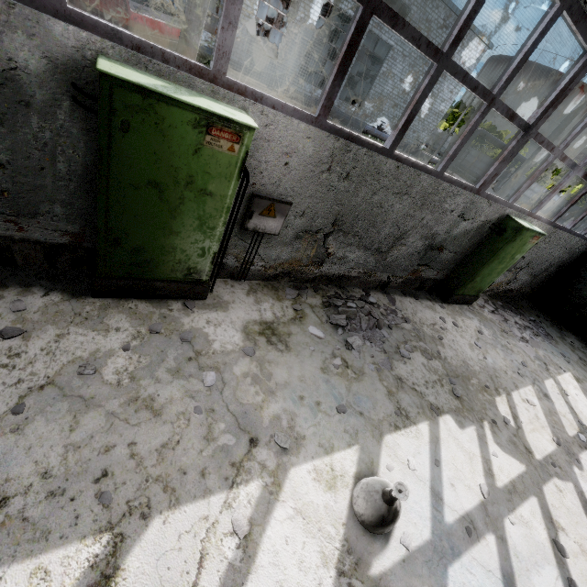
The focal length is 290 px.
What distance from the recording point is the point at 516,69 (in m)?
4.17

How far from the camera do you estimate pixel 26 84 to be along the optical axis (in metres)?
2.49

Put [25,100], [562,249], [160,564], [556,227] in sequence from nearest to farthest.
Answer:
[160,564] → [25,100] → [556,227] → [562,249]

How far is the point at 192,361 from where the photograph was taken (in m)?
3.58

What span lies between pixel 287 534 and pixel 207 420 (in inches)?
51.1

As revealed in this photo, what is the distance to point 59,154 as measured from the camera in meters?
2.91

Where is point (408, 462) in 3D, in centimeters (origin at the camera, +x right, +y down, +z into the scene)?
(148, 218, 378)

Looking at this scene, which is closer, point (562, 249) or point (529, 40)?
point (529, 40)

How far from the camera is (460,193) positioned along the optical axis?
5.60 metres

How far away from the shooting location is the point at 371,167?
441 cm

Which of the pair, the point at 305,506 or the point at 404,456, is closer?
the point at 305,506

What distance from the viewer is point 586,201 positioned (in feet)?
120

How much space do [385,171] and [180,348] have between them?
12.9 feet

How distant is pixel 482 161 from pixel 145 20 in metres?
52.2

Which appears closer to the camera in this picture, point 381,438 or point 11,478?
point 11,478

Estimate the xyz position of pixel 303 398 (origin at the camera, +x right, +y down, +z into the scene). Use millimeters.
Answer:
(126, 1378, 3852)

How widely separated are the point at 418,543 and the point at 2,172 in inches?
223

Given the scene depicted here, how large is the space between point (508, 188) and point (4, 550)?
20.1m

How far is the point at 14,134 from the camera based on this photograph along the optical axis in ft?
8.79

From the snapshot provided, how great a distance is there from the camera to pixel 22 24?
2.25 meters

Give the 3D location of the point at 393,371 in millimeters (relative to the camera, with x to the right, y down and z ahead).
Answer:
(1694, 1319, 4996)

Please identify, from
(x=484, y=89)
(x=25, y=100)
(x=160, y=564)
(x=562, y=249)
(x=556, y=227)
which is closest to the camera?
(x=160, y=564)

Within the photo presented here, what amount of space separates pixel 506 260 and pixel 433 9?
29042 millimetres
